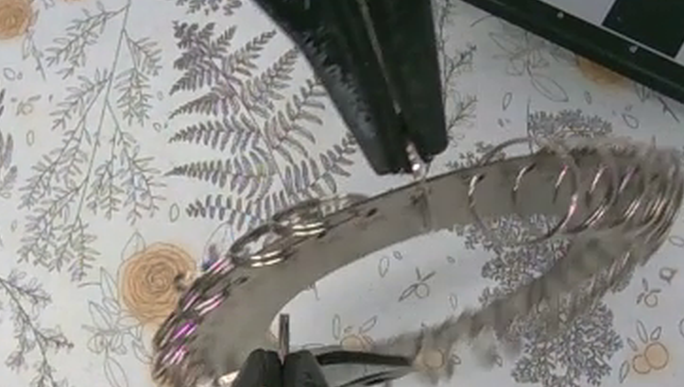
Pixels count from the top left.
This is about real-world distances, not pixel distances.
Distance (pixel (242, 384), pixel (618, 355))	27.9 cm
Distance (pixel (235, 78), pixel (70, 284))	13.2 cm
Distance (pixel (8, 331), pixel (265, 146))	15.6 cm
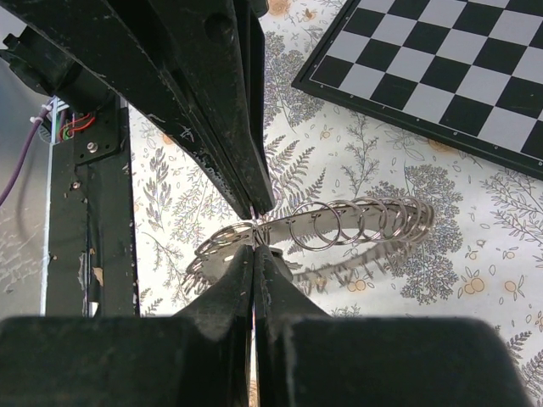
Distance (pixel (30, 263), pixel (456, 383))	52.8 cm
Distance (pixel (478, 94), pixel (484, 173))	7.5 cm
Distance (pixel (513, 72), pixel (259, 185))	33.2 cm
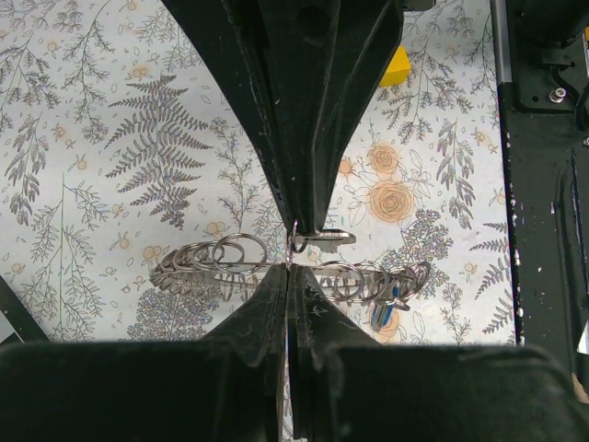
Distance (pixel (23, 303), pixel (444, 217))	38.2 cm
Distance (pixel (548, 112), pixel (440, 210))	14.9 cm
Distance (pixel (414, 188), pixel (20, 161))	37.1 cm
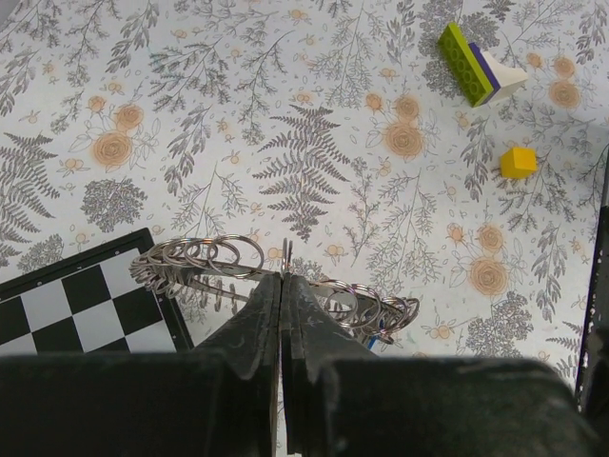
Distance (pixel (504, 308), pixel (445, 89))	25.8 cm
Distance (pixel (168, 330), pixel (363, 140))	28.2 cm
Distance (pixel (374, 202), pixel (181, 69))	26.1 cm
